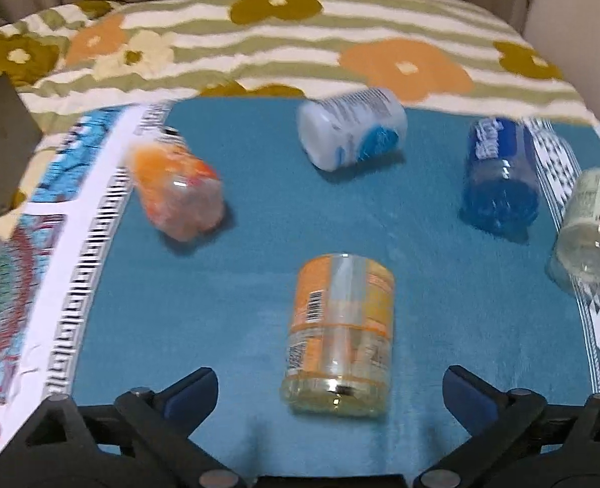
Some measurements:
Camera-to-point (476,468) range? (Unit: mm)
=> Roughly 56 millimetres.
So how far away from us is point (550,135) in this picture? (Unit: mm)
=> Roughly 361 millimetres.
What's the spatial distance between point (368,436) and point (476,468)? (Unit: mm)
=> Roughly 167 millimetres.
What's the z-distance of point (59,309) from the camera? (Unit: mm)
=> Roughly 259 millimetres.
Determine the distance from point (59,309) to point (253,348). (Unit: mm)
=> Roughly 169 millimetres.
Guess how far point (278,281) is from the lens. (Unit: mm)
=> Roughly 266 millimetres.
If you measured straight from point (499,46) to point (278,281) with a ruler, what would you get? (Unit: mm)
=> Roughly 998 millimetres.
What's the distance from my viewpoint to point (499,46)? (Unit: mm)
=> Roughly 841 millimetres.
